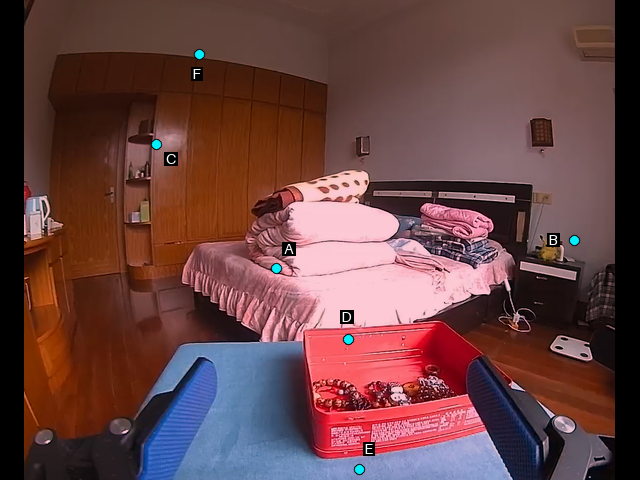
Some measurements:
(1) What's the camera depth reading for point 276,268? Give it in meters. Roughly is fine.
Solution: In camera coordinates, point 276,268 has a depth of 1.4 m.
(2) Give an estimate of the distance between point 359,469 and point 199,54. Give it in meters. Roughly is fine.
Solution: As the crow flies, point 359,469 to point 199,54 is 4.0 m.
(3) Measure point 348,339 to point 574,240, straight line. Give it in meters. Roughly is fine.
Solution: Point 348,339 and point 574,240 are 2.4 m apart.
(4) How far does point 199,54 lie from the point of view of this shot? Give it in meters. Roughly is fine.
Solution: Point 199,54 sits 3.1 m from the camera.
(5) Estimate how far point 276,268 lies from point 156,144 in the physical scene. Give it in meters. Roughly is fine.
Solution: The distance separating point 156,144 and point 276,268 is roughly 2.6 m.
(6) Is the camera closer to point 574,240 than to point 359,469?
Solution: nope
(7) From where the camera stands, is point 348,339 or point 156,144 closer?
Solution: When point 348,339 and point 156,144 are compared by distance to the camera, the closer is point 348,339.
